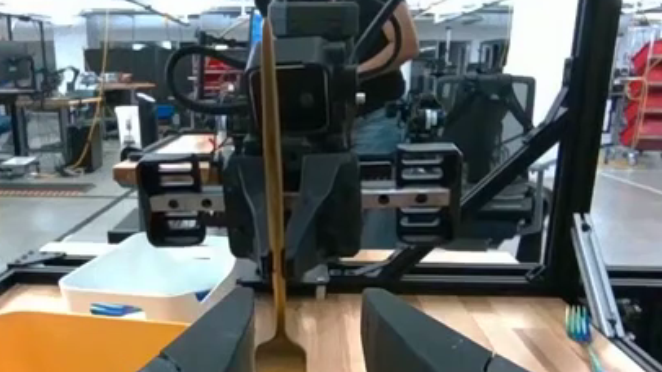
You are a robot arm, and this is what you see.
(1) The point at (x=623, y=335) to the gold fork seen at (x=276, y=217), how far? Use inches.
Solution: 20.9 inches
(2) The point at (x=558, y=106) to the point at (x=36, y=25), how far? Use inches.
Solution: 210.5 inches
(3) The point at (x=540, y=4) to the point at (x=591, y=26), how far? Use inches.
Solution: 158.0 inches
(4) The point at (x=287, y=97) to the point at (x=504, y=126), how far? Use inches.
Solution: 94.1 inches
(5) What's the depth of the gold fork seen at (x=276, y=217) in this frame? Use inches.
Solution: 9.0 inches
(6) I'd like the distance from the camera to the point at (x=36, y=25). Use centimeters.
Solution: 480.8 centimeters
